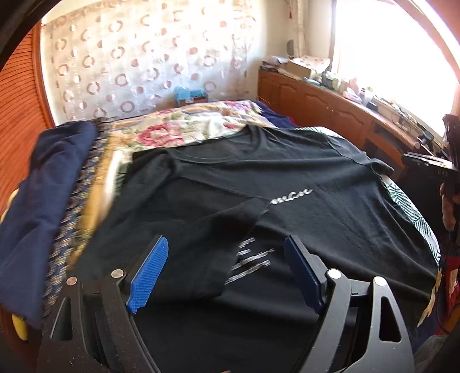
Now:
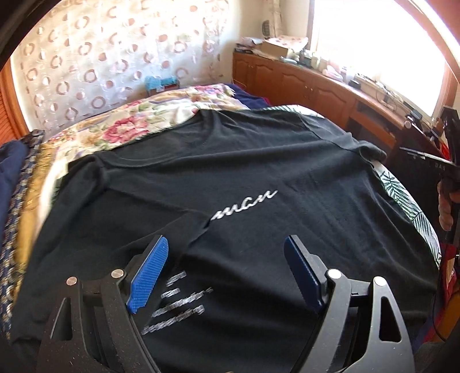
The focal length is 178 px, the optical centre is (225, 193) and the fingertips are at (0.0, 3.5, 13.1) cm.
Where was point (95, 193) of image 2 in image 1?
[168, 179]
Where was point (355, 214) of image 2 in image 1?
[367, 211]
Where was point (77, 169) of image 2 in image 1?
[149, 158]
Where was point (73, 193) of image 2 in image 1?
[149, 176]
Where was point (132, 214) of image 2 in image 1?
[208, 197]
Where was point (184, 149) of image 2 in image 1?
[240, 154]
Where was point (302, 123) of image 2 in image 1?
[327, 142]
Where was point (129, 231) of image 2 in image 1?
[206, 209]
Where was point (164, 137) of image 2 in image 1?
[221, 143]
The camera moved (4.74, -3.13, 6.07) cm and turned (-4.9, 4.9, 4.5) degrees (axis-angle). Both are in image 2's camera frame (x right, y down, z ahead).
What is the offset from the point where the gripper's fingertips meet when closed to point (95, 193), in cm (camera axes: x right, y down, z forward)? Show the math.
Match in image 1: (168, 179)
Lens distortion: too large to triangulate
Depth ≈ 15.8 cm
Right of the camera ≈ -14.4 cm
Down from the camera ≈ 0.1 cm
From the fingertips = (right, down, depth) - fingertips = (-14.4, 0.1, 15.8) - (0.0, 3.5, 13.1) = (-14.4, -3.4, 2.7) cm
Between the fingers? no
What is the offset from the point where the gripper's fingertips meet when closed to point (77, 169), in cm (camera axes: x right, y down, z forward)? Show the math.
Match in image 1: (149, 158)
Lens distortion: too large to triangulate
Depth ≈ 15.8 cm
Right of the camera ≈ -18.0 cm
Down from the camera ≈ -2.9 cm
From the fingertips = (right, down, depth) - fingertips = (-18.0, -2.9, 15.8) - (0.0, 3.5, 13.1) = (-18.0, -6.4, 2.7) cm
Between the fingers? no
